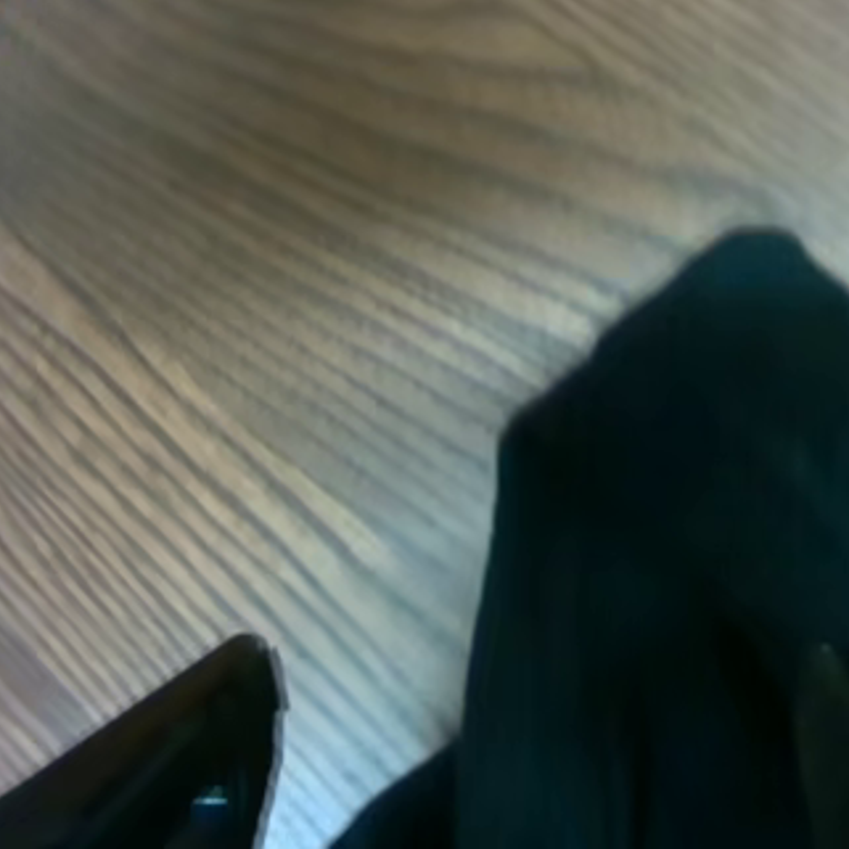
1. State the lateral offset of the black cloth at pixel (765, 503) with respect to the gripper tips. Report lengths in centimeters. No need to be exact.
5 to the right
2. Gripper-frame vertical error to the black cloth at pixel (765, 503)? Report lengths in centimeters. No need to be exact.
3 down
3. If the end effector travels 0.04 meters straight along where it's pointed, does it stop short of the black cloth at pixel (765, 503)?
yes
